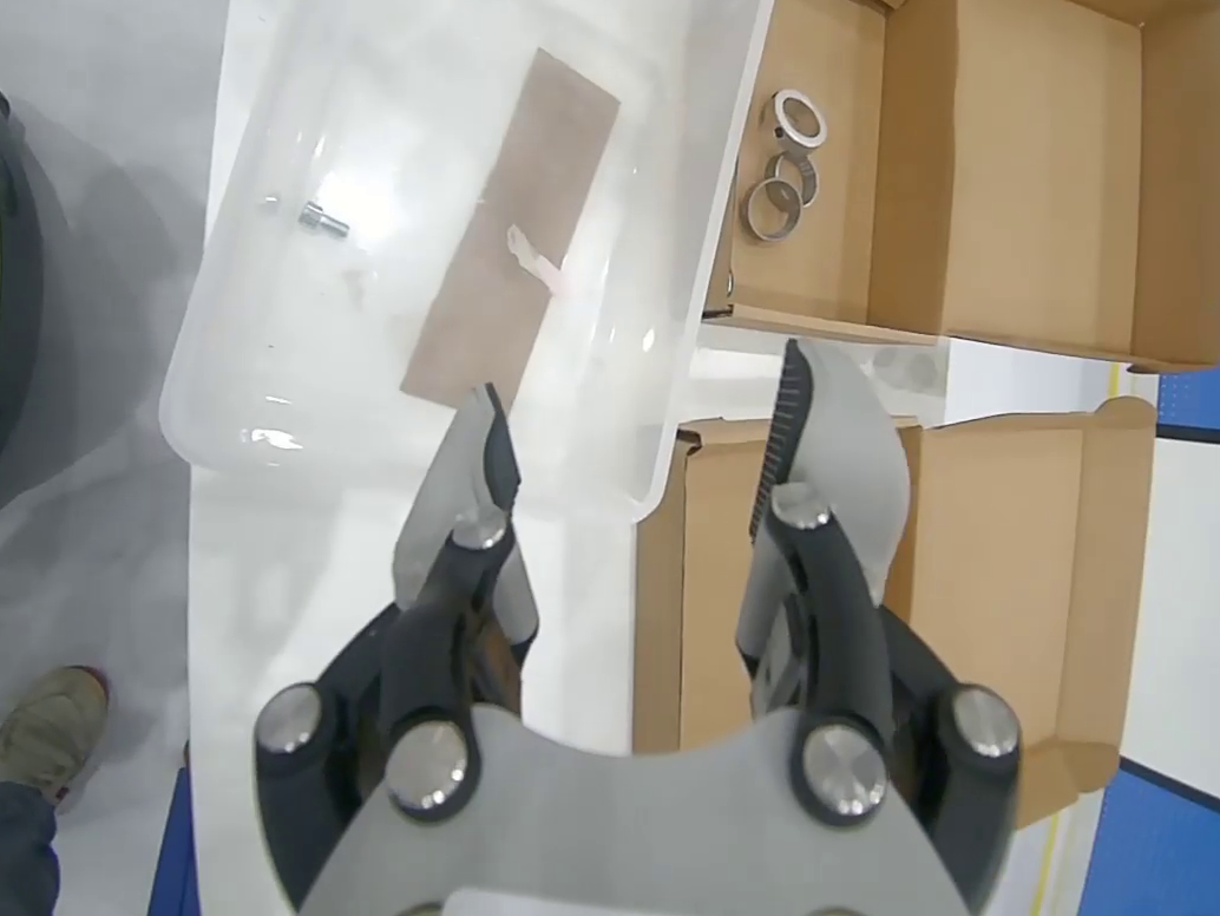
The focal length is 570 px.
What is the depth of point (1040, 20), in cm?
45.9
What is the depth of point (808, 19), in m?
0.444
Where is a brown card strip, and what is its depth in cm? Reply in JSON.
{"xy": [538, 176], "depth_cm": 33.7}
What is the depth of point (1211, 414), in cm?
218.8
